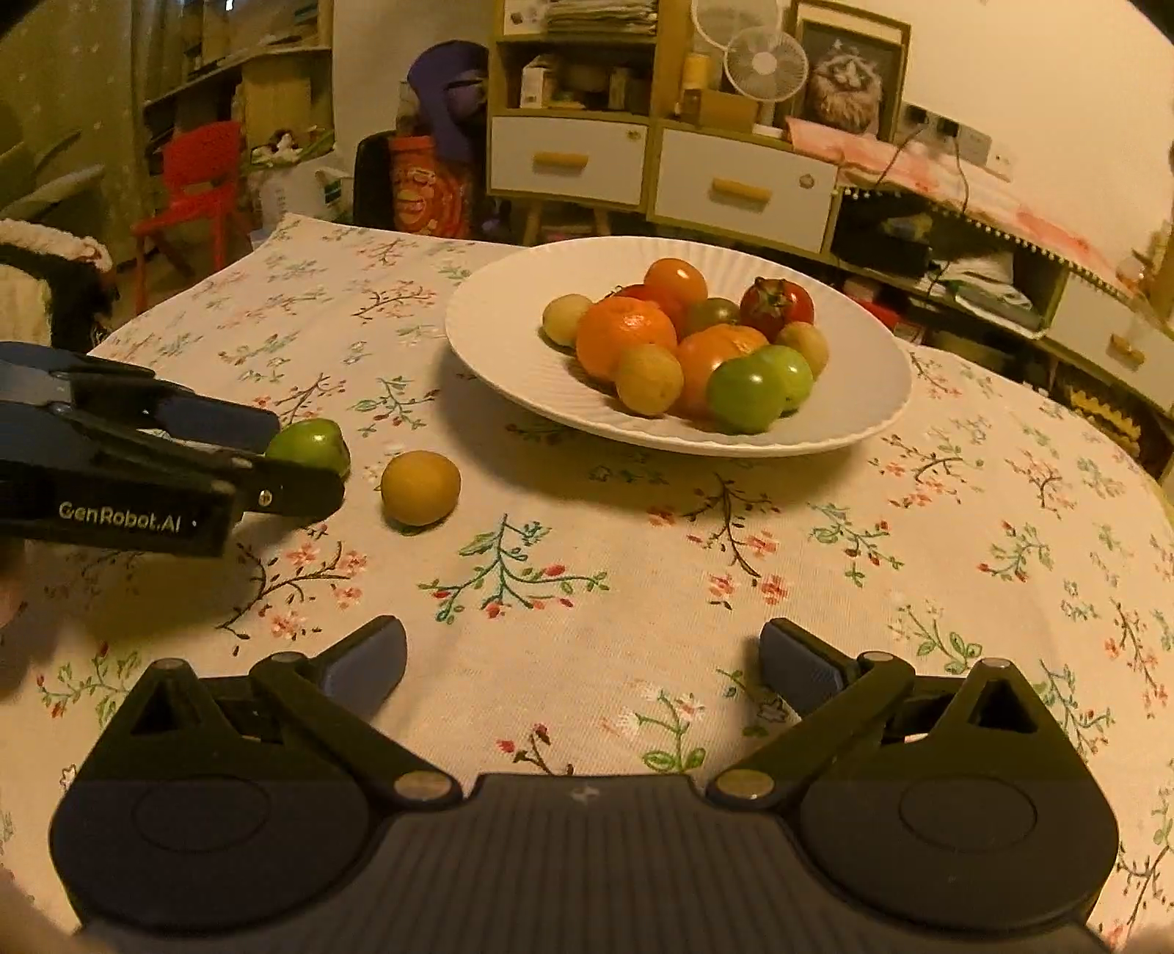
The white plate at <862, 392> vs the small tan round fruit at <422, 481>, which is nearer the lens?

The small tan round fruit.

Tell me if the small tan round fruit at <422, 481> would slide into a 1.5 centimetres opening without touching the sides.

No.

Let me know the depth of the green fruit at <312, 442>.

0.184 metres.

